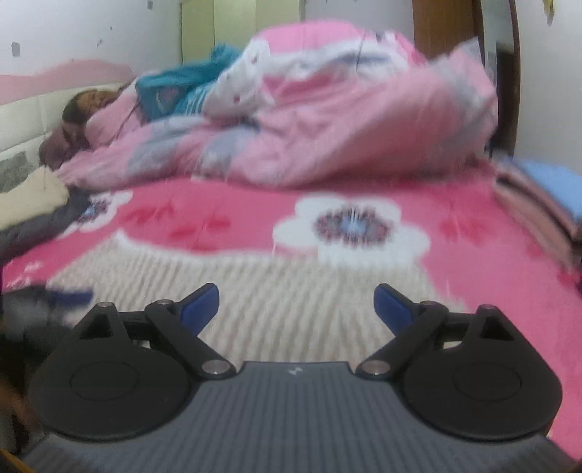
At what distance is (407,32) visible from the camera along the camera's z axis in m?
1.848

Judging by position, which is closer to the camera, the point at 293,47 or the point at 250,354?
the point at 250,354

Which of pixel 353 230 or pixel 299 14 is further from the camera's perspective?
pixel 299 14

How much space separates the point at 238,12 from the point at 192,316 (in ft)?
8.227

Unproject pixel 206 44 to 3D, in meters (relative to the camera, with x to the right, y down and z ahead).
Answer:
(-0.781, -1.635, 1.866)

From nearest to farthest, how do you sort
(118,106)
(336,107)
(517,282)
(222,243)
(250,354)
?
(250,354), (517,282), (222,243), (336,107), (118,106)

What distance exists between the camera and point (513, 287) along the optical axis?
0.268 m

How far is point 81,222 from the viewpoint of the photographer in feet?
1.625

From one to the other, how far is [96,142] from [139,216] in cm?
61.2

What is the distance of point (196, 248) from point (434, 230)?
0.393m

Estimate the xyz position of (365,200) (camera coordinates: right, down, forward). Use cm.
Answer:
(13.7, -6.1, 52.4)

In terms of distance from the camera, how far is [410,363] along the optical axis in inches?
2.41

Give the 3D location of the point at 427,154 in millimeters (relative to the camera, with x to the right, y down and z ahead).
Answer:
(283, -165, 521)

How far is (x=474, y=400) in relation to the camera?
4.0cm

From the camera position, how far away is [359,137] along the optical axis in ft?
1.565

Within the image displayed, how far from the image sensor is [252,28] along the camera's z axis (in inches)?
69.97

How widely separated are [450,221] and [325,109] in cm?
36.6

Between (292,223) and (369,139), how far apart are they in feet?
0.704

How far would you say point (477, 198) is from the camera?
1.735ft

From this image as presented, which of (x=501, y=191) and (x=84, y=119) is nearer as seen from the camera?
(x=501, y=191)

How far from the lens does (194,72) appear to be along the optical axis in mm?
736

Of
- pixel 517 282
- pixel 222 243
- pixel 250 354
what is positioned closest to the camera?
pixel 250 354

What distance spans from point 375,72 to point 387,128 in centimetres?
25.0
